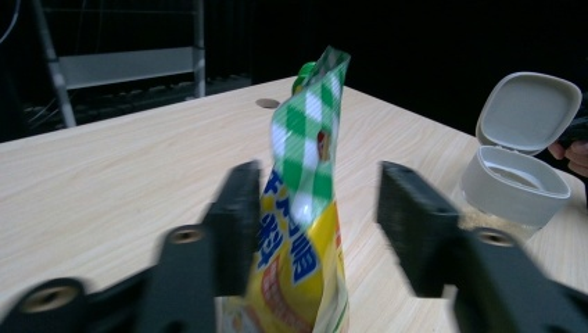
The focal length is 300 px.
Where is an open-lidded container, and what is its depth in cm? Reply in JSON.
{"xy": [513, 186], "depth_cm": 25.5}
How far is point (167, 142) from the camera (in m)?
0.417
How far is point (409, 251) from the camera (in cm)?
8.0
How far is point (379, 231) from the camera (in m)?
0.332
